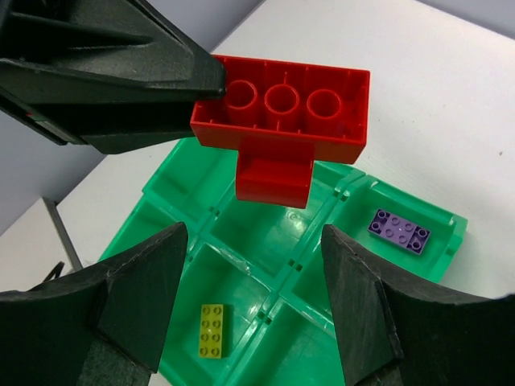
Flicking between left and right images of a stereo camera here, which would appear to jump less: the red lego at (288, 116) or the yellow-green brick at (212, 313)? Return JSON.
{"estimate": "the yellow-green brick"}
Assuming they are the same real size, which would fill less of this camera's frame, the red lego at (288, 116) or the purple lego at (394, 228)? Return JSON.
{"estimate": "the purple lego"}
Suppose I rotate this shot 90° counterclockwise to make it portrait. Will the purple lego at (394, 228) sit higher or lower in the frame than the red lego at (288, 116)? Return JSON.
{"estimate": "higher"}
